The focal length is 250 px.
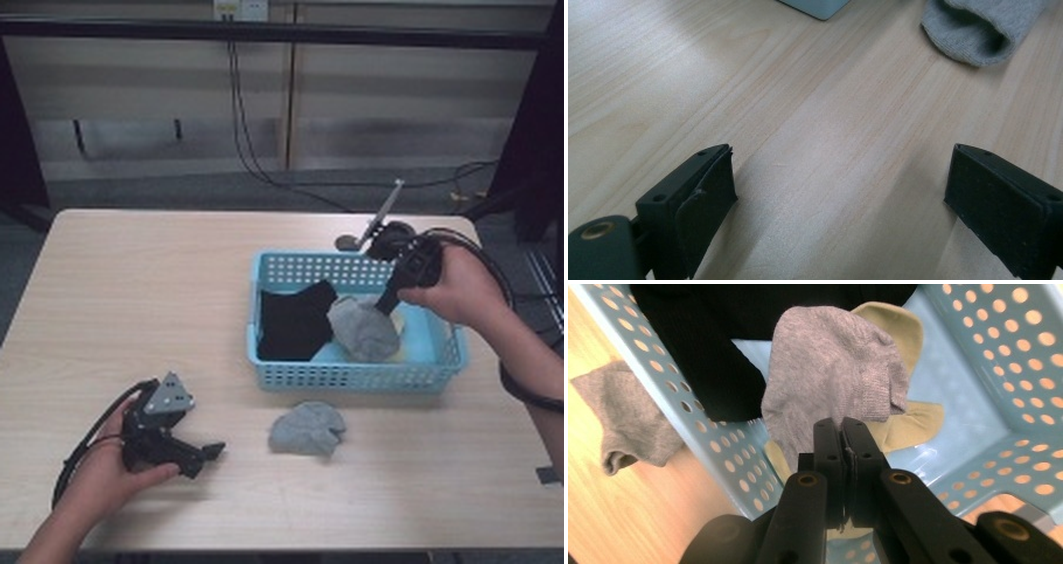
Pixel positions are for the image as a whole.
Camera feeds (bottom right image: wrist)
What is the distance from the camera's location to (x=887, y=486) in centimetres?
6.7

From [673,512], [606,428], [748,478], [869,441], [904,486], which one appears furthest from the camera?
[673,512]

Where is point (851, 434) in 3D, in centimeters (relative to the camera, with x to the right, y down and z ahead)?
(1.3, 0.4, 9.5)

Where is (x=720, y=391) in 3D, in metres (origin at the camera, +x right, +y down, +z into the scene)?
(-0.070, -0.024, 0.188)

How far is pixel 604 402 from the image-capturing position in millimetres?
197

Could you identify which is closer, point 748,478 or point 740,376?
point 748,478

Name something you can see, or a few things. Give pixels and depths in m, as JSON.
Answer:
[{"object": "beige sock", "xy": [895, 324], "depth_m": 0.194}, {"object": "black garment", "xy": [701, 344], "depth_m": 0.194}]

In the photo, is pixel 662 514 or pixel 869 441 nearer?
pixel 869 441

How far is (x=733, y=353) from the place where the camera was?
0.676ft

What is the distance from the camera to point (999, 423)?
0.221 meters

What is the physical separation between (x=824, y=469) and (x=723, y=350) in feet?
0.535

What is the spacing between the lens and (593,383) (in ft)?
0.648

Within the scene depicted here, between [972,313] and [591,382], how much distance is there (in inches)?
11.65

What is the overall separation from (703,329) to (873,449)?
0.178 meters

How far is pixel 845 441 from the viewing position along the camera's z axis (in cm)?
9.4

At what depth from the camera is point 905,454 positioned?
0.739 feet

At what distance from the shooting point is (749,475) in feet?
0.577

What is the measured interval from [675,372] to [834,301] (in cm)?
12.8
